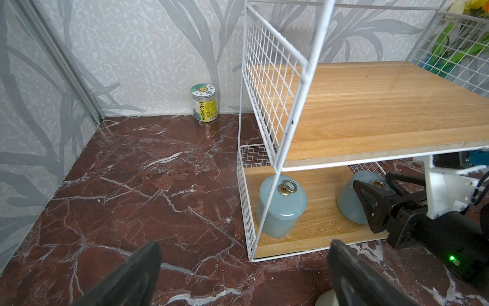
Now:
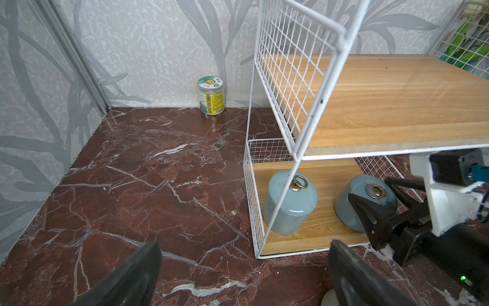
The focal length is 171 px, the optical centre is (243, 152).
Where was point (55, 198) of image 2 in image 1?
[49, 213]
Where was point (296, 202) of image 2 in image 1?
[286, 206]
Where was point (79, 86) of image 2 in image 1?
[71, 98]
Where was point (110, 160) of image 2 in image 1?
[105, 171]
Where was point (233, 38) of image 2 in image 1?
[225, 46]
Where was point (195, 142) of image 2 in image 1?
[189, 150]
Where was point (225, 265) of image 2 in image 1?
[220, 273]
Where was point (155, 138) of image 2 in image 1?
[150, 147]
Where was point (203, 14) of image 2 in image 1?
[194, 24]
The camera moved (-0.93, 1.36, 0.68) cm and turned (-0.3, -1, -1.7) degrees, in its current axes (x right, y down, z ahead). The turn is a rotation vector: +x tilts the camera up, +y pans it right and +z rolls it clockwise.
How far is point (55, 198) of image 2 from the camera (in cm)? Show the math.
Match in image 1: (49, 213)
Lens distortion: small
Corrected for the turn = (49, 213) rotated by (0.3, 1, 1.7) degrees = (54, 205)
Parallax in y = 205 - 198 = 7 px, too small to triangulate
Estimated depth: about 34.3 cm
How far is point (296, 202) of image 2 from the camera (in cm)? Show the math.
Match in image 1: (286, 206)
Lens distortion: small
Corrected for the turn = (286, 206) rotated by (0.3, 1, 1.7) degrees = (287, 207)
Parallax in x = 287 - 296 = -9 px, too small to triangulate
Estimated depth: about 26.4 cm
